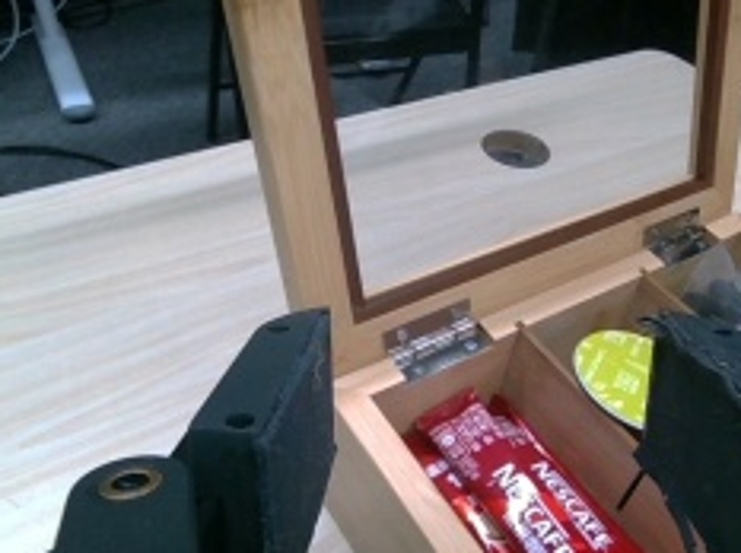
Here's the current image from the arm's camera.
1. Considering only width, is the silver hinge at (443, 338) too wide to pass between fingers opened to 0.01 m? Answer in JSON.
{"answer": true}
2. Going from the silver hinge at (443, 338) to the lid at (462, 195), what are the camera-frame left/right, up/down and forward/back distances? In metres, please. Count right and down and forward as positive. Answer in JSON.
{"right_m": 0.007, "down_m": -0.052, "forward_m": -0.002}
